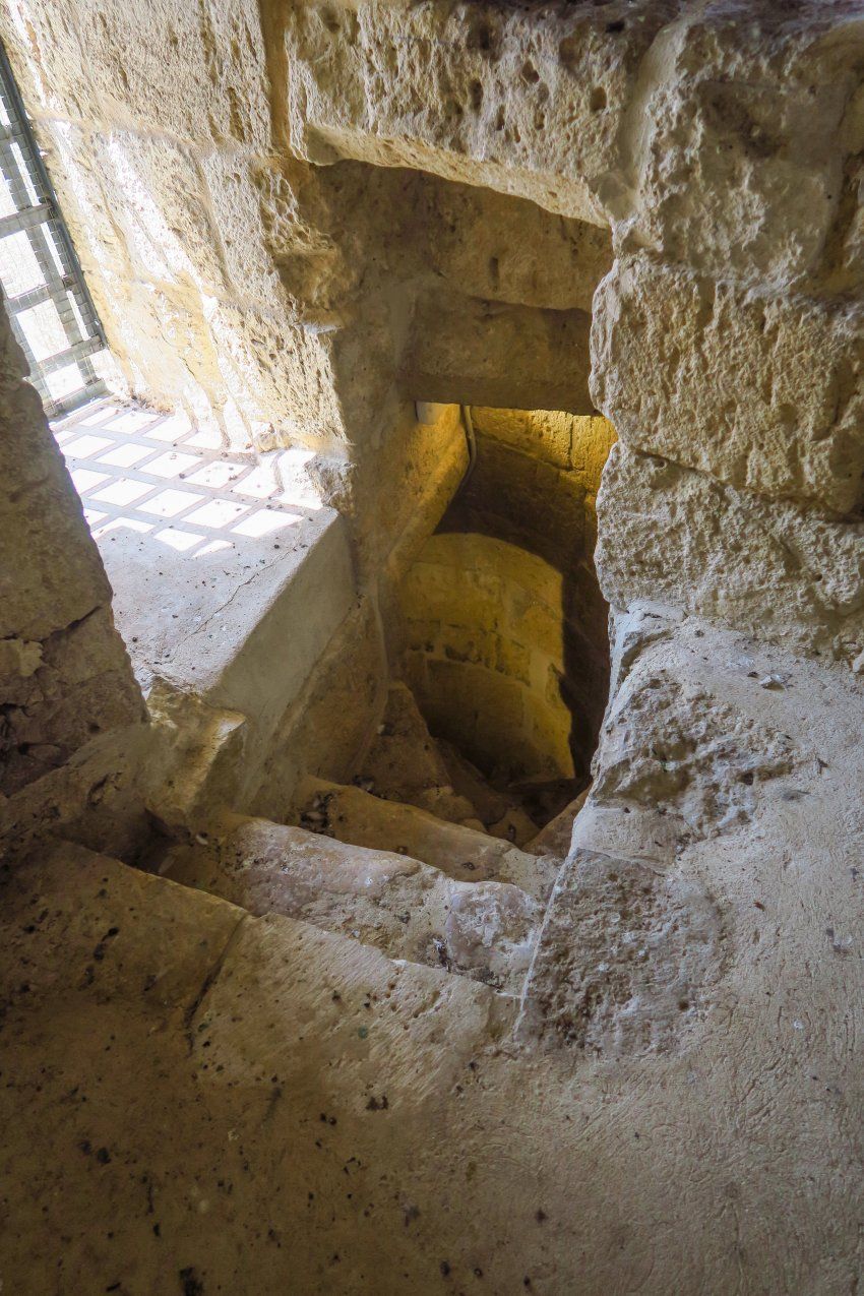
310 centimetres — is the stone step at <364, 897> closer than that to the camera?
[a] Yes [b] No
a
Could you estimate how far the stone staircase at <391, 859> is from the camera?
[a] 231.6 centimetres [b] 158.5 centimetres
a
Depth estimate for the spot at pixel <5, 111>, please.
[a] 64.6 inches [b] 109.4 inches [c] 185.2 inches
b
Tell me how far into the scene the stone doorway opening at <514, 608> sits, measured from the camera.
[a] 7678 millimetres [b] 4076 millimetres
b
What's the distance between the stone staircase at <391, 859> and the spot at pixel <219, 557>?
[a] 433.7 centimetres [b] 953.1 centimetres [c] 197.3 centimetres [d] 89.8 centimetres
d
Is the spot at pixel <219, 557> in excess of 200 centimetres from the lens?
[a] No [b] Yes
b
